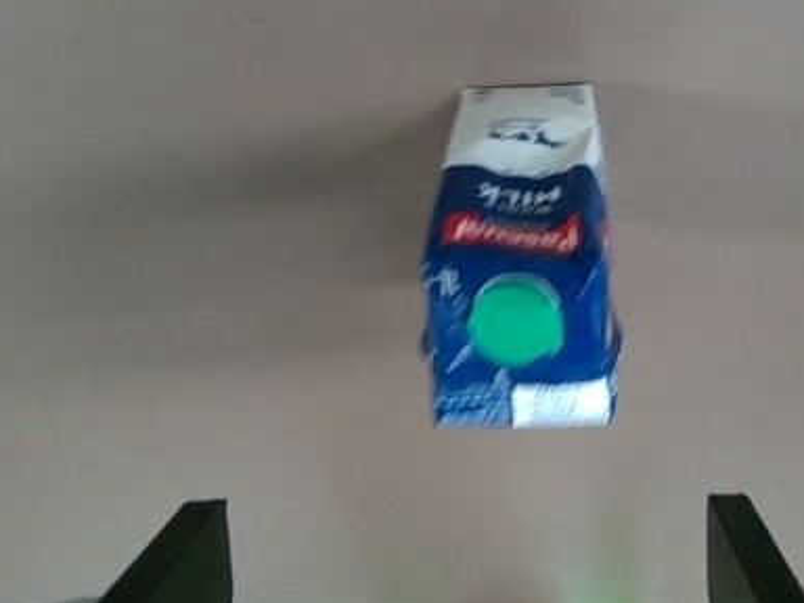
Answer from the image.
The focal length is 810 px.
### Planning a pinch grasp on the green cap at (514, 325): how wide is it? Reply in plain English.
3.5 centimetres wide.

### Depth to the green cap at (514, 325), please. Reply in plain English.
The camera is 30.0 centimetres from the green cap at (514, 325).

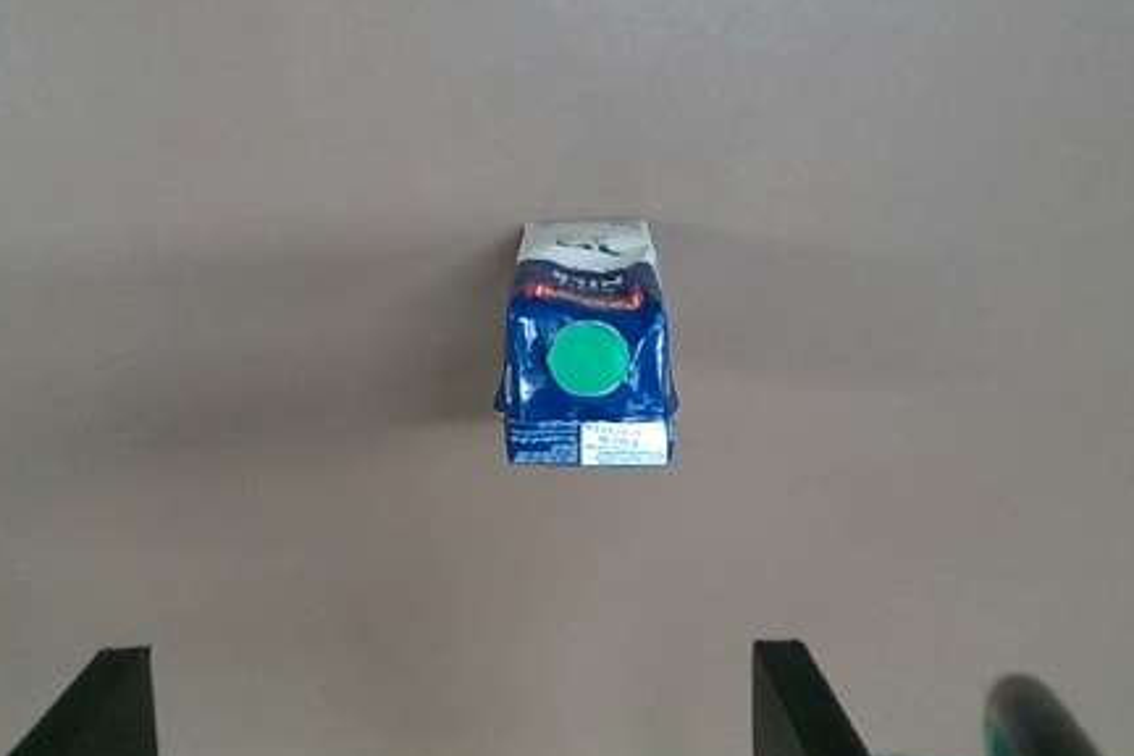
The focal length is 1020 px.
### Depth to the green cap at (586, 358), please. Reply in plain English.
The camera is 43.6 centimetres from the green cap at (586, 358).

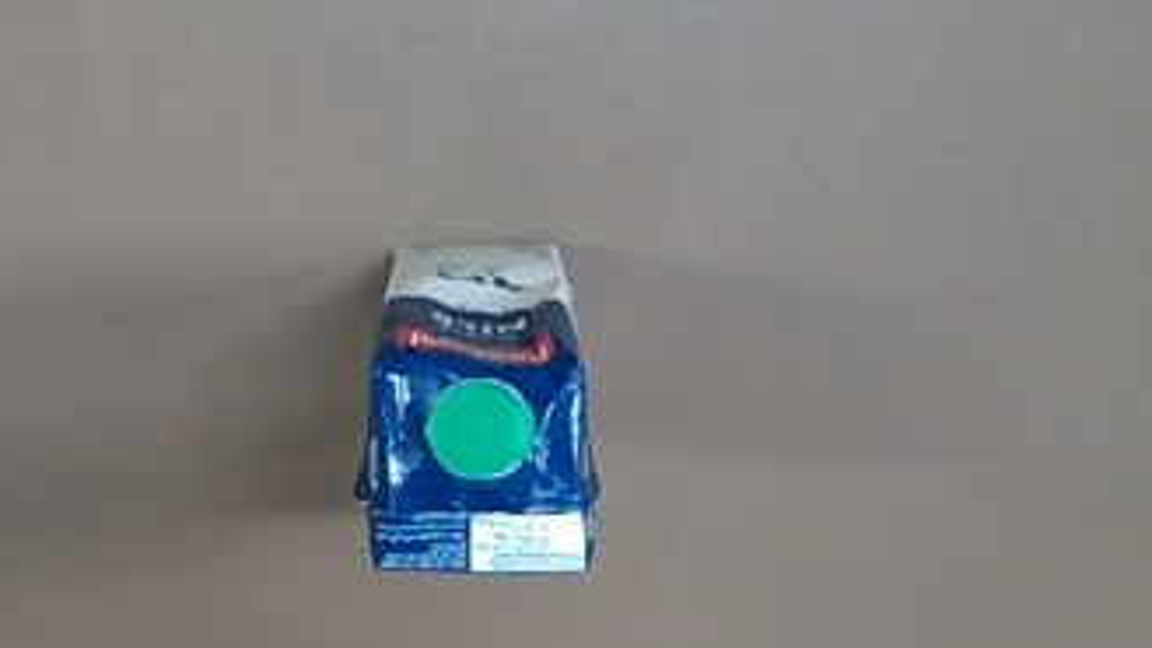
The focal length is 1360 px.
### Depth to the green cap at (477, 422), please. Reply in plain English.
The camera is 43.5 centimetres from the green cap at (477, 422).

